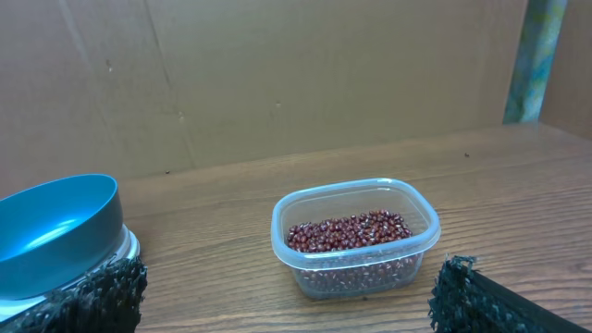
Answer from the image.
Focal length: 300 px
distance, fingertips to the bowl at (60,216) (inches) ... 17.1
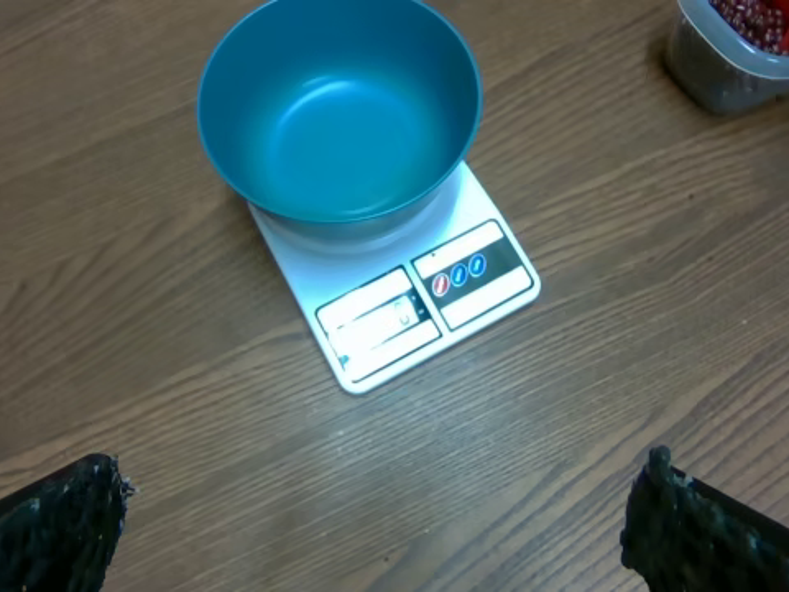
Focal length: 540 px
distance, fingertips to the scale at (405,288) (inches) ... 10.6
